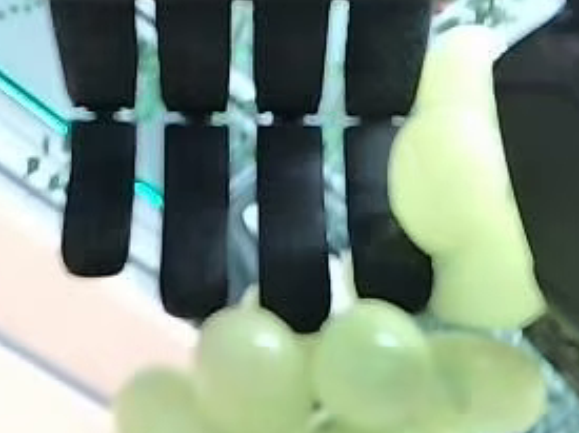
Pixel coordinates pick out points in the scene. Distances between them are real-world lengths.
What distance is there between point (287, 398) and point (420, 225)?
0.041 metres

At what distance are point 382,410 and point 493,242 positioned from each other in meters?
0.029

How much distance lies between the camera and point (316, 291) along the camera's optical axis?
0.110 m

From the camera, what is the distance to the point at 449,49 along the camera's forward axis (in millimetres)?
112

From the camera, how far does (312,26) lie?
0.099m

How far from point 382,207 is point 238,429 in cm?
4.9

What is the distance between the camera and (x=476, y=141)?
0.318 ft

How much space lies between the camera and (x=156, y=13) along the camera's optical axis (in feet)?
0.326

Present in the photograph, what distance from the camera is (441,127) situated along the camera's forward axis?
0.338 ft

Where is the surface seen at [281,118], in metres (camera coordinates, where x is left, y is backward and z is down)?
(0.002, -0.115, -0.018)

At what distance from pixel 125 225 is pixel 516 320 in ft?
0.218

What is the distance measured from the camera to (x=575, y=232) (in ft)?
0.267

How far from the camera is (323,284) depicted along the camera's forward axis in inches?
4.35

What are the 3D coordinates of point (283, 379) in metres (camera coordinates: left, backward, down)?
(0.001, -0.080, 0.020)

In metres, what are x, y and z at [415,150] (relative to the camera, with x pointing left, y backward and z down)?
(-0.021, -0.107, -0.011)

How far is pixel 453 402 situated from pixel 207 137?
0.197 feet

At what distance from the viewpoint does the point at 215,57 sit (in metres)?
0.107
